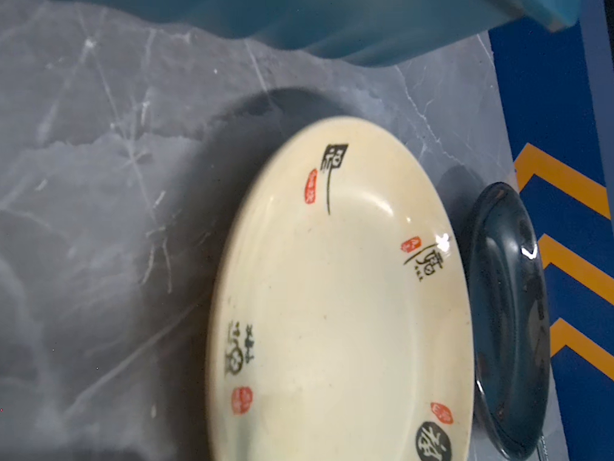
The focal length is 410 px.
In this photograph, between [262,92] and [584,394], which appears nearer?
[262,92]

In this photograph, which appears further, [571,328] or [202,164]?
[571,328]

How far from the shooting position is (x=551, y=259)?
43.1cm

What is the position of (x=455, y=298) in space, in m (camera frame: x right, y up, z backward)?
(0.068, -0.031, -0.201)

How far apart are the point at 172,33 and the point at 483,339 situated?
8.47 inches

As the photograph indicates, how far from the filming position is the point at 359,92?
0.621ft

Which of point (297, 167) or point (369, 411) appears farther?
point (369, 411)

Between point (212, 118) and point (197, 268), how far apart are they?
0.042 m

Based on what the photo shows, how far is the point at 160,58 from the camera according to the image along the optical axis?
10.8 cm

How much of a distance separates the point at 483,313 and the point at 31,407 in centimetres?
23.2

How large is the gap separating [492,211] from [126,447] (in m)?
0.231

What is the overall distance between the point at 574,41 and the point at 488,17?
0.327 metres

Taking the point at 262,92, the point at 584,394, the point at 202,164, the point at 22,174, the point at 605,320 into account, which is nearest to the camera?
the point at 22,174

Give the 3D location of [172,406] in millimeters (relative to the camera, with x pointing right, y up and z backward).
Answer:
(-34, -41, -96)

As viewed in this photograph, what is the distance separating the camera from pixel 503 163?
34.3cm

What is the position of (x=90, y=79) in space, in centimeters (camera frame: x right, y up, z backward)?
(-5.1, 3.3, -9.2)

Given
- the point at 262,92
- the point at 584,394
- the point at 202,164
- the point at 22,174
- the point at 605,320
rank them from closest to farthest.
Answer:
the point at 22,174 < the point at 202,164 < the point at 262,92 < the point at 605,320 < the point at 584,394

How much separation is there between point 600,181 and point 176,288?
41.1 cm

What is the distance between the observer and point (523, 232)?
0.295 metres

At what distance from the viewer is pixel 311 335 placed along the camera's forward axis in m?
0.137

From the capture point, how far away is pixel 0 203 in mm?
73

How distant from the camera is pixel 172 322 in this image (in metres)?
0.099

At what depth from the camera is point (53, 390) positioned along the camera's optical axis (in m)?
0.075
